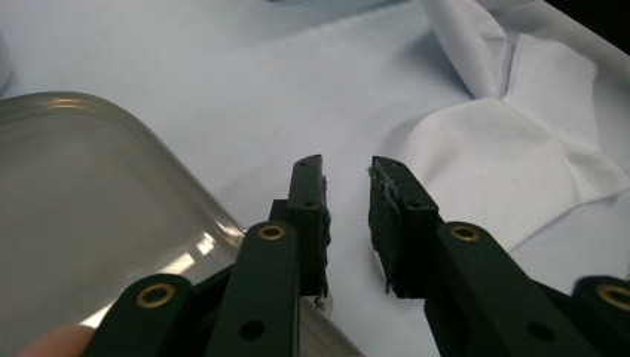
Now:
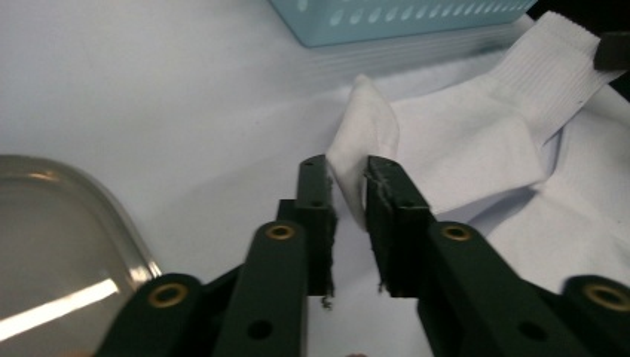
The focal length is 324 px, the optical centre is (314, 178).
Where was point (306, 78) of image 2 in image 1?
[277, 25]
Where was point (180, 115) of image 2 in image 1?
[176, 62]
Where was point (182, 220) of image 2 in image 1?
[192, 135]
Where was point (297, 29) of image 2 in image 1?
out of view
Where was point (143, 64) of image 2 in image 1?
[137, 27]
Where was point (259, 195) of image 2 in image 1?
[251, 114]
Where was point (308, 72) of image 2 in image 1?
[277, 21]
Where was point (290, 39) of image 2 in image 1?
out of view
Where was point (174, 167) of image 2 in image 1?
[179, 99]
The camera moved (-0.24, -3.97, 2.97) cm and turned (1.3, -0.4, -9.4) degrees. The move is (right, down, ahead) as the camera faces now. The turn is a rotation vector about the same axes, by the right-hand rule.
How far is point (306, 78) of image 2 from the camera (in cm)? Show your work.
Match in image 1: (277, 25)
Lens distortion: small
Corrected for the turn = (277, 25) rotated by (-1.3, 0.4, 9.4) degrees = (304, 30)
Disparity in y = 30 - 78 = -48 px
Pixels from centre = 30 - 178 = -148 px
Depth = (focal length * move down - pixels from centre * move ahead) / disparity = (324 * (-3.97) - (-148) * 2.97) / (-48) = (-1286.28 - (-439.56)) / (-48) = -846.72 / (-48) = 17.6 cm
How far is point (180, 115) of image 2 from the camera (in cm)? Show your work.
Match in image 1: (176, 62)
Lens distortion: small
Corrected for the turn = (176, 62) rotated by (-1.3, 0.4, 9.4) degrees = (200, 50)
Disparity in y = 50 - 115 = -65 px
Pixels from centre = 50 - 178 = -128 px
Depth = (focal length * move down - pixels from centre * move ahead) / disparity = (324 * (-3.97) - (-128) * 2.97) / (-65) = (-1286.28 - (-380.16)) / (-65) = -906.12 / (-65) = 13.9 cm
